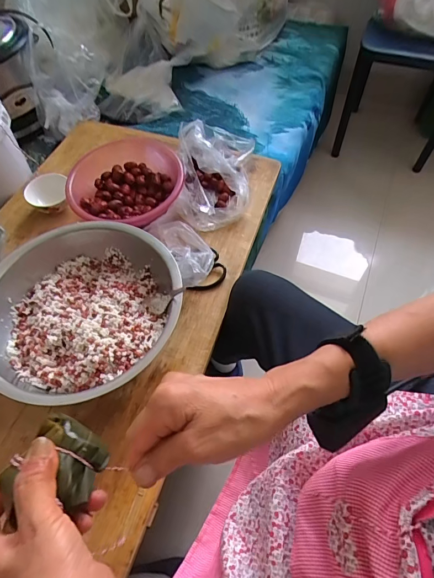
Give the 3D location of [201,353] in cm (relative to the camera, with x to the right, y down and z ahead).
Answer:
(-2.5, 10.8, 59.5)

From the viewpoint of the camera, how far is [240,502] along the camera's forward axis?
0.439 meters

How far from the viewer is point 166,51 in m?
1.017

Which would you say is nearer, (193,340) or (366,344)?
(366,344)

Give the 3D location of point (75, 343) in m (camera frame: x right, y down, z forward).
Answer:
(-0.213, 0.082, 0.538)

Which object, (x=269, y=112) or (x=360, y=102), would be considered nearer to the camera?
(x=269, y=112)

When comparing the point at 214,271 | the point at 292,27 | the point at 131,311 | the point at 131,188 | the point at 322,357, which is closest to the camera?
the point at 322,357

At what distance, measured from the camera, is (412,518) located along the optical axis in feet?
0.869

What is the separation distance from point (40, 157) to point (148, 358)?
66.8 cm

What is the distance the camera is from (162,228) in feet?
2.313

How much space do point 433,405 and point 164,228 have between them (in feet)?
1.712

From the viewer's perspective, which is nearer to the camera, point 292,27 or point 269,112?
point 269,112

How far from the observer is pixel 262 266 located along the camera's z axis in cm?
279.0

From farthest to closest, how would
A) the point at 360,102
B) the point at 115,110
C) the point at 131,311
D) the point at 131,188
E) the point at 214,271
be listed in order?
the point at 360,102 > the point at 115,110 > the point at 131,188 > the point at 214,271 > the point at 131,311

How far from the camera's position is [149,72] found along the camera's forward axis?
0.964 metres

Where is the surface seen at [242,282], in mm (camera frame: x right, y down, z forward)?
(42, -11, 584)

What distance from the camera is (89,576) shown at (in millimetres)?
223

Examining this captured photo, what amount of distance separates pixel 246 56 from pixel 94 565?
48.01 inches

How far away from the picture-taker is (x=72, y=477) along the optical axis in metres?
0.277

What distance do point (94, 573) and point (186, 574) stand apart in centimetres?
26.8

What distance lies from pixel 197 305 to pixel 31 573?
18.01 inches

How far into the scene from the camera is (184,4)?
0.895m

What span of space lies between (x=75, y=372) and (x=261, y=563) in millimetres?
331
